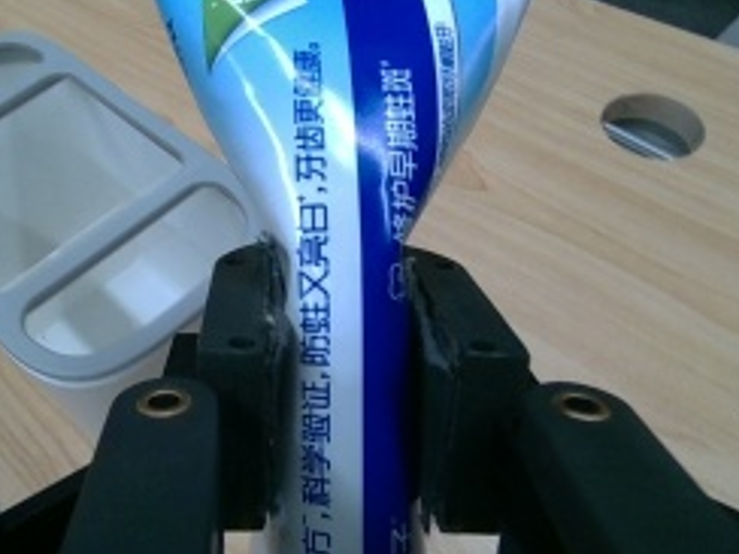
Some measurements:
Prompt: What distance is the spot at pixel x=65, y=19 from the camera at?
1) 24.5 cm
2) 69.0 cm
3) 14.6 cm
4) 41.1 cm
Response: 4)

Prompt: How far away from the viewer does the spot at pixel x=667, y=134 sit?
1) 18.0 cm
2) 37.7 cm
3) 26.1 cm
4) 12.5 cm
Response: 2)

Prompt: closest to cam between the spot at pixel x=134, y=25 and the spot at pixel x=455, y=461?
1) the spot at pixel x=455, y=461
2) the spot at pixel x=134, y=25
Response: 1)

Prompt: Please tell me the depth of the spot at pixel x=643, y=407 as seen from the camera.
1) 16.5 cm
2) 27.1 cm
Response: 2)

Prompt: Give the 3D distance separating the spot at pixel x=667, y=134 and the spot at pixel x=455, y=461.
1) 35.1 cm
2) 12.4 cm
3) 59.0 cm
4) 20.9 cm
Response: 1)

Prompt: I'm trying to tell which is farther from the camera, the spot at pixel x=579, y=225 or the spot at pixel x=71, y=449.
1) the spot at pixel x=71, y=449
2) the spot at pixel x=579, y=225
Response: 2)

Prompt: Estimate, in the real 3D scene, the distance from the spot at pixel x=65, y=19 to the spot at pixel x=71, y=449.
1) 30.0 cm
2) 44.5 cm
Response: 1)

